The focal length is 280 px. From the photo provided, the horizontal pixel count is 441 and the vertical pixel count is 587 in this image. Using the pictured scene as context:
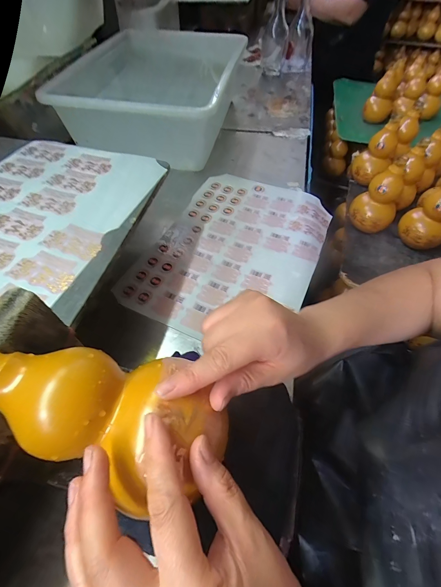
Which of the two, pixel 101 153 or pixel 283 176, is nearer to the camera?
pixel 101 153

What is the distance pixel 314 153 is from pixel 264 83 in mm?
331

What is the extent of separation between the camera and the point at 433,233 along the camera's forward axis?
0.62 metres

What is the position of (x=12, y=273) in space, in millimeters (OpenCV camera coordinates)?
(-230, -22, 310)

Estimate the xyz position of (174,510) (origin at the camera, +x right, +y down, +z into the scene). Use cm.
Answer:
(-2.2, 10.3, 13.3)

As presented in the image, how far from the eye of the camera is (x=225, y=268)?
0.48m

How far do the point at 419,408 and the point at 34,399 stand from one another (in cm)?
27.1

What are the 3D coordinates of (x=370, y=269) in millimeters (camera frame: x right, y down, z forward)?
(332, -53, 621)

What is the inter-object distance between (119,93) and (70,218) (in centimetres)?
65.6

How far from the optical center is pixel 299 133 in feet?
2.33

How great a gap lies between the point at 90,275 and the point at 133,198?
0.14 meters

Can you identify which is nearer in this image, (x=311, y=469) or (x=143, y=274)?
(x=311, y=469)

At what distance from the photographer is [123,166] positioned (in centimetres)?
43.9

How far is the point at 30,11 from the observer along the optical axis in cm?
68.8

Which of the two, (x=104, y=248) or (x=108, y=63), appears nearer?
(x=104, y=248)

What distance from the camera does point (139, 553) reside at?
134mm

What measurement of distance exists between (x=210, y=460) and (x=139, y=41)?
42.50 inches

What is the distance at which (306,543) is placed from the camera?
30.3cm

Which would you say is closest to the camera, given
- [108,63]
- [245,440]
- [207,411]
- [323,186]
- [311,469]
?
[207,411]

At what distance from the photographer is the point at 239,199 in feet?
1.92

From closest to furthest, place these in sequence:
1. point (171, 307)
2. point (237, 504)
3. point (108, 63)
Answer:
point (237, 504), point (171, 307), point (108, 63)

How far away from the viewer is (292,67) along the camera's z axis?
0.95 m

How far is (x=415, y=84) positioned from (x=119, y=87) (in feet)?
3.10
